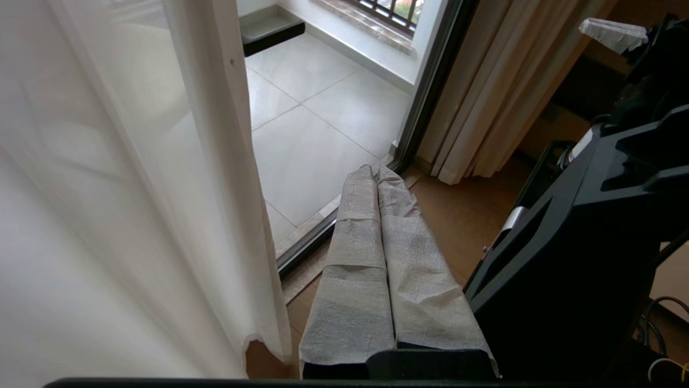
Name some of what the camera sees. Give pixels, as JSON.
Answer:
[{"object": "beige drape", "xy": [501, 96]}, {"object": "sheer curtain", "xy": [134, 189]}]

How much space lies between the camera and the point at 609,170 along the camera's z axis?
0.747 ft

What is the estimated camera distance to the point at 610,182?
0.725 ft

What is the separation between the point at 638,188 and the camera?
0.195m

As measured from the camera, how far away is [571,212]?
0.709ft

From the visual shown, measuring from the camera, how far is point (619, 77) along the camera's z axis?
1.312 m

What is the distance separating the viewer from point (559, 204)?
0.828 ft

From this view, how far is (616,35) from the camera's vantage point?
0.423m
